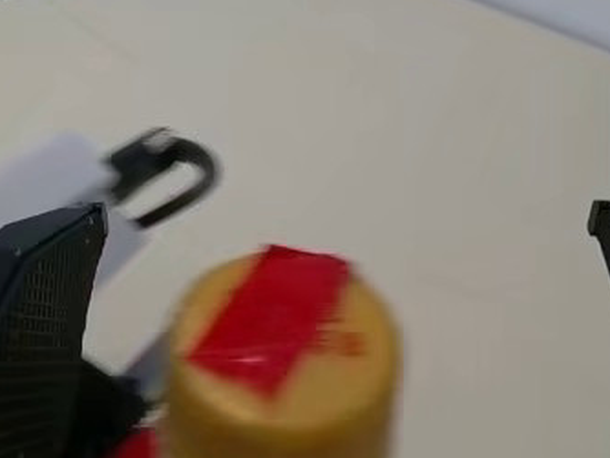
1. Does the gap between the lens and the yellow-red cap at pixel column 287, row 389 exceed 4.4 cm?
yes
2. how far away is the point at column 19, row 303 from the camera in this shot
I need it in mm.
approximately 72 mm
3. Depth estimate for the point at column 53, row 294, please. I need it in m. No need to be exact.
approximately 0.08 m
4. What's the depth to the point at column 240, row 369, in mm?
approximately 87 mm
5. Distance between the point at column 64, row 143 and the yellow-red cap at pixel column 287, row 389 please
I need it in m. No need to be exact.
approximately 0.09 m
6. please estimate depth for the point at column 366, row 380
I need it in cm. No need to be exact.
approximately 9 cm
